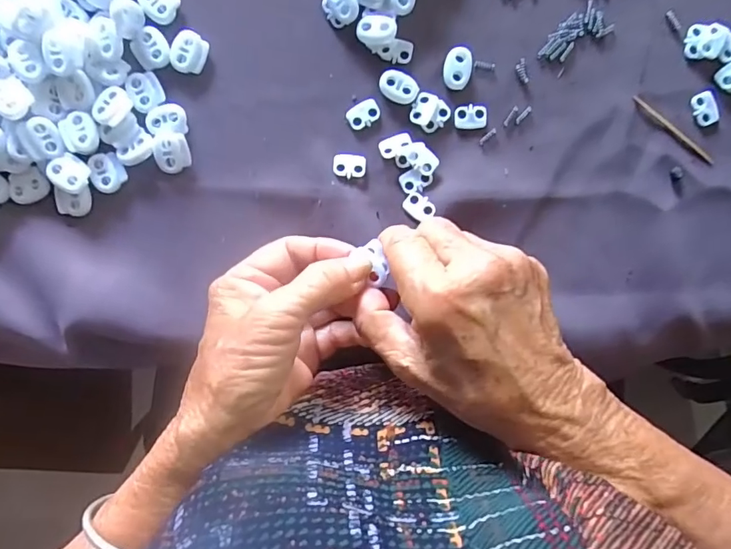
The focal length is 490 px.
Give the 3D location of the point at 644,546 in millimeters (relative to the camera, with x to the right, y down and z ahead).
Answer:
(99, 96, 173)

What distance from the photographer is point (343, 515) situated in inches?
7.37

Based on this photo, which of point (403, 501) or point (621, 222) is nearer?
point (403, 501)

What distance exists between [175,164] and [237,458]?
0.542ft

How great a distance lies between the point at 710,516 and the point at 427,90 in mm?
255

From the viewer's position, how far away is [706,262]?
0.289 metres

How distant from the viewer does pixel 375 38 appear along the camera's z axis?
0.892ft

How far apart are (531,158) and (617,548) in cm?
20.0

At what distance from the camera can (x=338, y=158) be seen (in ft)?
0.927

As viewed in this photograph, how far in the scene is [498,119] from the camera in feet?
0.925

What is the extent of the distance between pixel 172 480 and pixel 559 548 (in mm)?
159

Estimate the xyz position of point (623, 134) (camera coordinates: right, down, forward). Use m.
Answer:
(0.150, -0.081, 0.283)

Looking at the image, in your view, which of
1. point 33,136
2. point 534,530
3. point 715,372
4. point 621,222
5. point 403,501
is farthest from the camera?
point 715,372

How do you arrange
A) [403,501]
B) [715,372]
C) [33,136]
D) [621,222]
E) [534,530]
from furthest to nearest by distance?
[715,372], [621,222], [33,136], [403,501], [534,530]

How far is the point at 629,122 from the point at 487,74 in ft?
0.286

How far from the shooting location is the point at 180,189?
0.285 m

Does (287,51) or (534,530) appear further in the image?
(287,51)

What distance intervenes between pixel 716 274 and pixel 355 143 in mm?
228

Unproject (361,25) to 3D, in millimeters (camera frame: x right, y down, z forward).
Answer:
(-2, -138, 270)

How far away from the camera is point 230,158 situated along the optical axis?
0.284 meters

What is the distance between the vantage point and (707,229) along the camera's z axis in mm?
287

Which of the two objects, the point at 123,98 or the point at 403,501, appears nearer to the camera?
the point at 403,501

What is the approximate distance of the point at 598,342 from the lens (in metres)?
0.297
